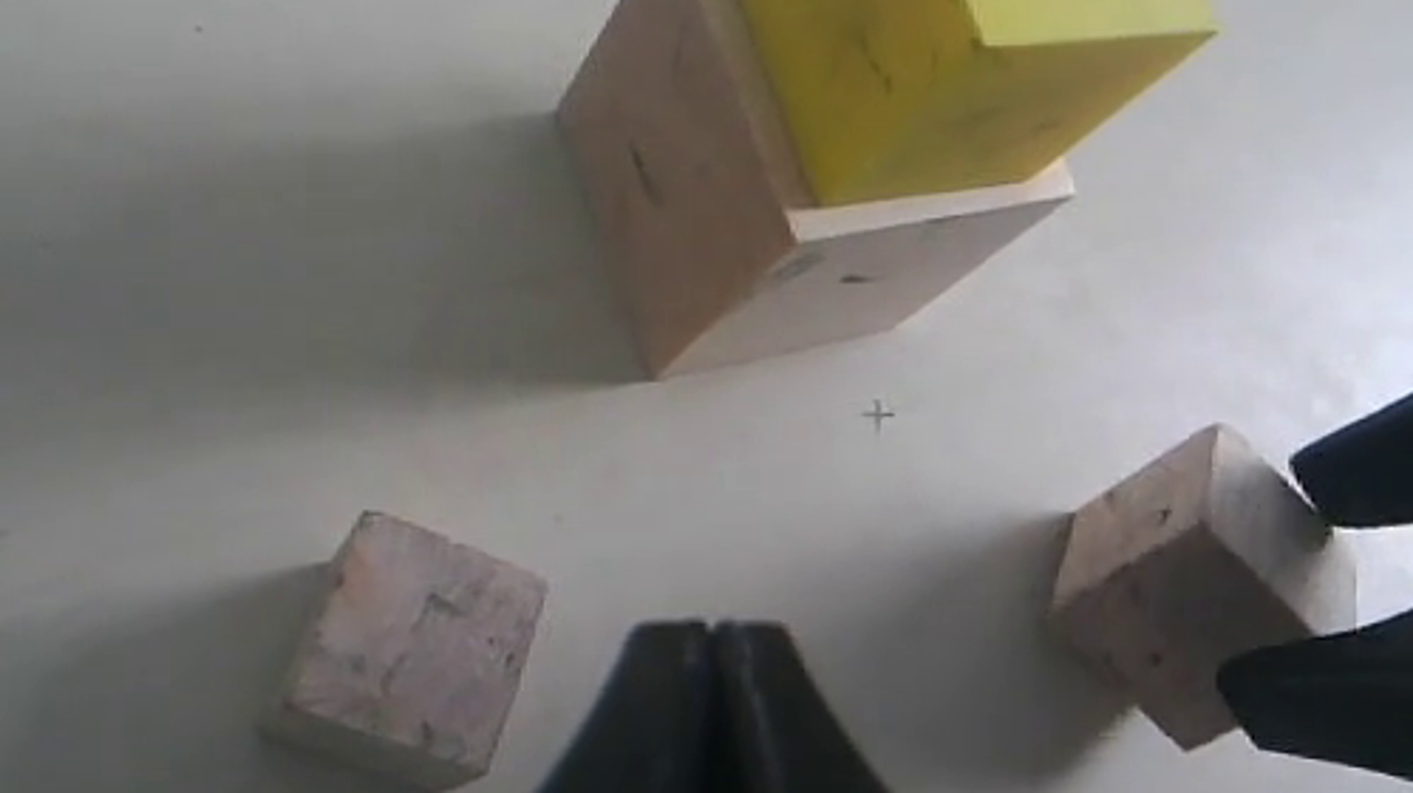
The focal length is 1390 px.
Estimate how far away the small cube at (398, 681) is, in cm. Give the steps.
Physical span: about 4.7 cm
Edges: (366, 769), (451, 541)
Span in the image = sqrt((451 - 366)^2 + (769 - 541)^2) = 243 px
Distance = focal length * physical span / span in the image = 1390 * 4.7 / 243 = 26.9 cm
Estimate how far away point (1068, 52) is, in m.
0.249
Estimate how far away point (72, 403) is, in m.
0.289
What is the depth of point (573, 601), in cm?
31.6
